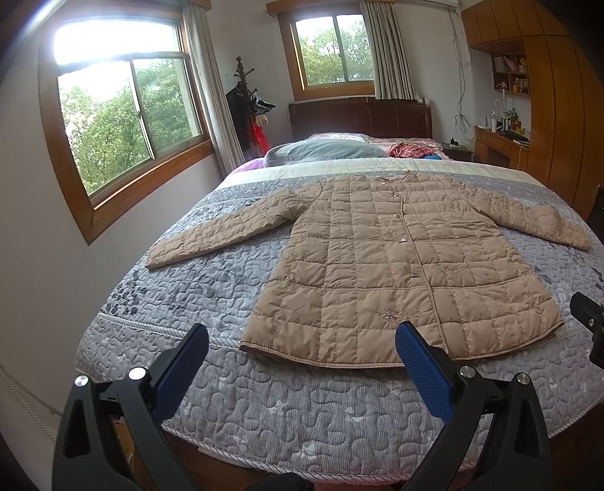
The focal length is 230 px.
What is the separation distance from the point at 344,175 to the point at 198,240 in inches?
19.14

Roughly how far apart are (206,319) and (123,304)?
26.1 centimetres

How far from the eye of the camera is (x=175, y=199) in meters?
1.480

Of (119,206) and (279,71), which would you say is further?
(279,71)

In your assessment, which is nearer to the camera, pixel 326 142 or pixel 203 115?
pixel 326 142

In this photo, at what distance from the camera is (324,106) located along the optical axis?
2402 millimetres

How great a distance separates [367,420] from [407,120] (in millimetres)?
3022

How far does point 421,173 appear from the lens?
68.1 cm

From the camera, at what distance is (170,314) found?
1.270ft

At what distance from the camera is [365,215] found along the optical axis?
51.1 cm

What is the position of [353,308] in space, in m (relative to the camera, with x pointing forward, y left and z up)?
(0.321, -0.073, -0.072)

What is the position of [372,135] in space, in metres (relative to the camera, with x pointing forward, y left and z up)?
(2.479, -0.864, 1.507)

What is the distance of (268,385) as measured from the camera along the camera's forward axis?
0.887ft

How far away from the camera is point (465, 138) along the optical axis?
7.298 ft

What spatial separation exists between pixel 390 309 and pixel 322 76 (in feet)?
10.206

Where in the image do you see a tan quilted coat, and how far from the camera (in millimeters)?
[400,272], 353 millimeters

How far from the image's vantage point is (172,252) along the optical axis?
529 mm

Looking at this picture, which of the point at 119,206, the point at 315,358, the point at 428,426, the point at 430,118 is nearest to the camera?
the point at 428,426
